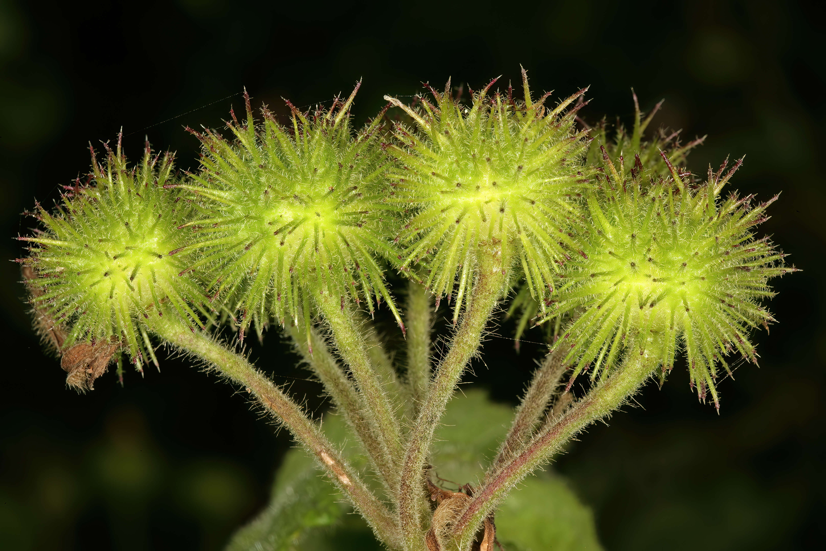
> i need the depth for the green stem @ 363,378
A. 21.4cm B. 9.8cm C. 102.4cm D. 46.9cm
B
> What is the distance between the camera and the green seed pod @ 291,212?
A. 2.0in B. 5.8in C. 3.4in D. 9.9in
C
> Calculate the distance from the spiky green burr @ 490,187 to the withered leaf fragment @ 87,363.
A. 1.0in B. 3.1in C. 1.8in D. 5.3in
C
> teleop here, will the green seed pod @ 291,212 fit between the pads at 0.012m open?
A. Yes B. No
B
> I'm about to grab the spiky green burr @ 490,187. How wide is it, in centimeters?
2.3cm.
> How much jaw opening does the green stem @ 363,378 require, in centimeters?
0.2cm.
